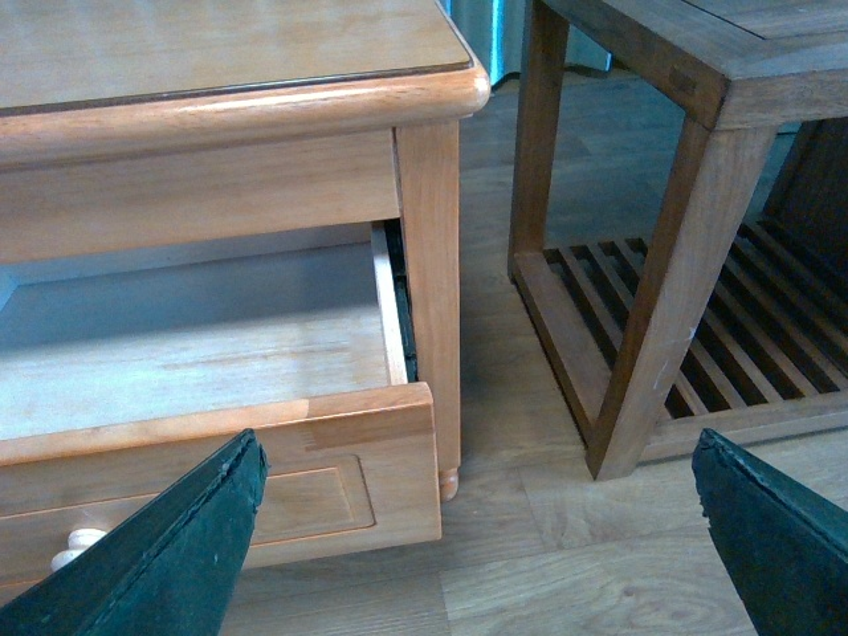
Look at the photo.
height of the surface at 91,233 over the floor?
Approx. 424 millimeters.
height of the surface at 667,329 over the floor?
Approx. 261 millimeters.
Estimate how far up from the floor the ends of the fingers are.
Approx. 508 millimeters.
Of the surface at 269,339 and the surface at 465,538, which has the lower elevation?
The surface at 465,538.
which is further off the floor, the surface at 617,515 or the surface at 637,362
The surface at 637,362.
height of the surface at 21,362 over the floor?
Approx. 295 millimeters.
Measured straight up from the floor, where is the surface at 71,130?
Approx. 489 millimeters.
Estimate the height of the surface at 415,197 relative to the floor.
Approx. 422 millimeters.
